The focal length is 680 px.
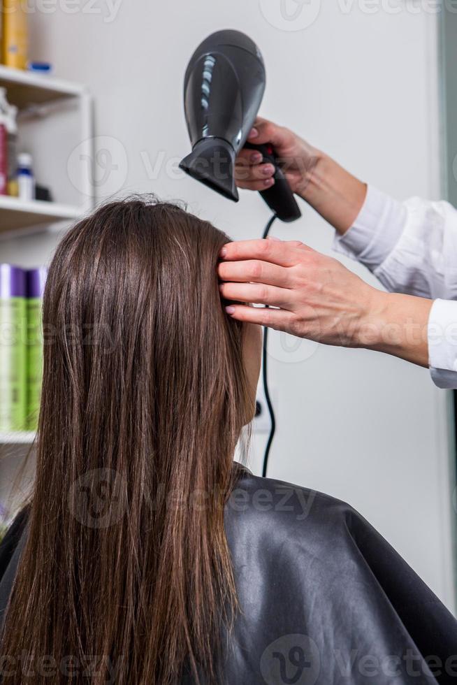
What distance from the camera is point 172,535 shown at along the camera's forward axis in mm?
776

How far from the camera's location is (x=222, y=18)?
1.50 metres

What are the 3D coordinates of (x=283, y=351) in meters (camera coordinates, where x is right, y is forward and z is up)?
(0.11, 1.40, -0.02)

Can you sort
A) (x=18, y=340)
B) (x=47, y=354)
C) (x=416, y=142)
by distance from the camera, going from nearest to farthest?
(x=47, y=354)
(x=416, y=142)
(x=18, y=340)

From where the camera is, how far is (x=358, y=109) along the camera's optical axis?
1.31 m

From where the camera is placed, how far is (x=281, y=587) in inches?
30.1

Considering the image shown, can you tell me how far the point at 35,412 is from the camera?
5.16 feet

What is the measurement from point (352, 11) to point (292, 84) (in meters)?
0.18

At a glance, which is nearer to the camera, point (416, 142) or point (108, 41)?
point (416, 142)

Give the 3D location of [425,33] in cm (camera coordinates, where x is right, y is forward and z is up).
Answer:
(35, 122, 56)

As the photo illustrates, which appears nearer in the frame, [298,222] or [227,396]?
[227,396]

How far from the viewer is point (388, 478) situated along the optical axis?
127 centimetres

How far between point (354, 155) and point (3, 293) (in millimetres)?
834

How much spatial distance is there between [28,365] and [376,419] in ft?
2.69

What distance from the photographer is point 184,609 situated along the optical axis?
760 mm

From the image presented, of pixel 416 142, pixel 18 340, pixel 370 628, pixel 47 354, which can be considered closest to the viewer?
pixel 370 628

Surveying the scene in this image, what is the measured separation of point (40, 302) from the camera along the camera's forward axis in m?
1.58

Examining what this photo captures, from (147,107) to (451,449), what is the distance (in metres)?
1.06

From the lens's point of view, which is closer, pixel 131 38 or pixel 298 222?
pixel 298 222

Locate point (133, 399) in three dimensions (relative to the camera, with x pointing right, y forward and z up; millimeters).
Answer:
(-114, 812, -68)

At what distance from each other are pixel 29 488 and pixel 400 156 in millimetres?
878

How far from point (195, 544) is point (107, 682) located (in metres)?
0.20

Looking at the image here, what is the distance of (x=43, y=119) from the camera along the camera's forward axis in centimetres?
182
